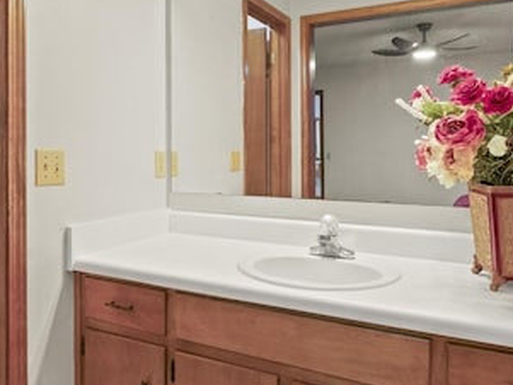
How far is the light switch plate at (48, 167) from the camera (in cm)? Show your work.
Opposite edges: (50, 148), (50, 186)
Physical size ≈ 12.6 cm
Apparent size = 186 − 148 = 38 px
Focal length ≈ 450 px
Depth = focal length × physical size / apparent size = 450 × 12.6 / 38 = 149.2 cm
